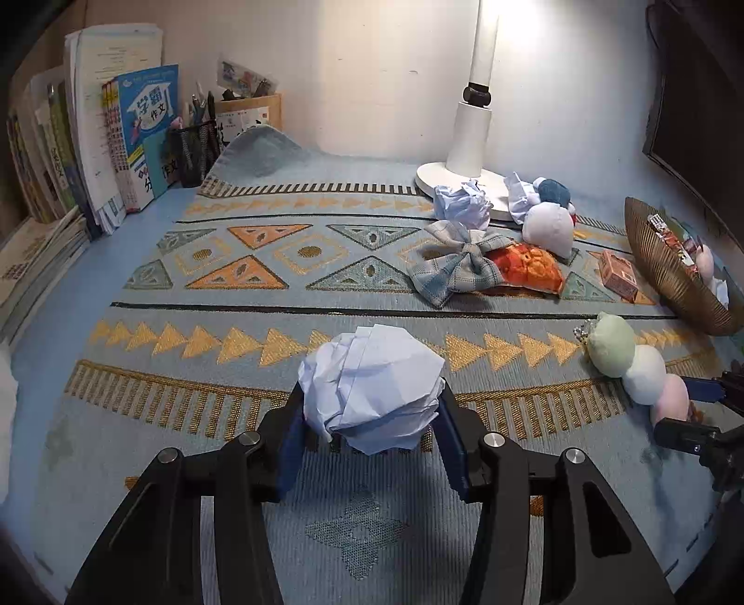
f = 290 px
Counting pixel rows from the top of the image, which of the plaid bow or the crumpled white paper ball has the higher row index?

the crumpled white paper ball

If a lamp at the camera lit two equally pale objects, which would get less light, the plaid bow or the crumpled white paper ball?

the plaid bow

If you read the image row by row starting at the top edge, which of the plaid bow or the crumpled white paper ball comes up first?

the plaid bow

Switching sharp focus from the plaid bow to the crumpled white paper ball, should the focus distance move farther or nearer?

nearer

With pixel x increasing to the right, is the patterned blue cloth seen at (233,303)'s x-coordinate minus the image centre's x negative or positive?

negative

